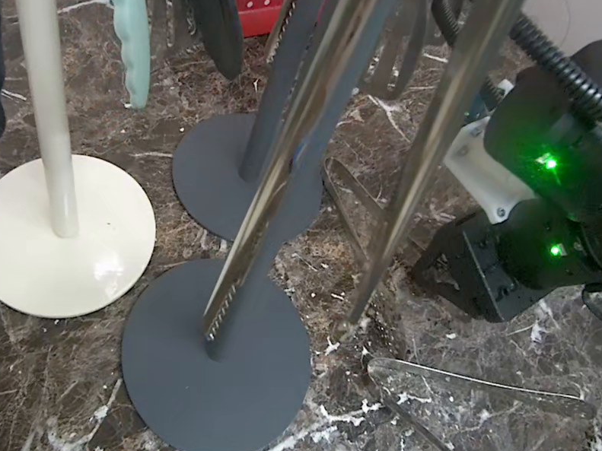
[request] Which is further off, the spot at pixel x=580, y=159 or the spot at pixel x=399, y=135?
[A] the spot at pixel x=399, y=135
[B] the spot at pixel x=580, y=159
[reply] [A]
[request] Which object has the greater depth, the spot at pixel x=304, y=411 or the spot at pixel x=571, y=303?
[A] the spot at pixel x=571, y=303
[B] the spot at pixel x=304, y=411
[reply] [A]
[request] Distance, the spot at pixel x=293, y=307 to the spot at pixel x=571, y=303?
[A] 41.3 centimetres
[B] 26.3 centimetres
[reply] [B]
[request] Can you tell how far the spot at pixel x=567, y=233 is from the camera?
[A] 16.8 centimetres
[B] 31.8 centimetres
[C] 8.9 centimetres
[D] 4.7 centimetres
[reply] [B]
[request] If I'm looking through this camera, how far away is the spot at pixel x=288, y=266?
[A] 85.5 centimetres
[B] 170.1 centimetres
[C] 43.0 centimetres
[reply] [C]
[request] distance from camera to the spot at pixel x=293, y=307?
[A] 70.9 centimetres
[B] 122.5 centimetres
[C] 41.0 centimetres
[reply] [C]
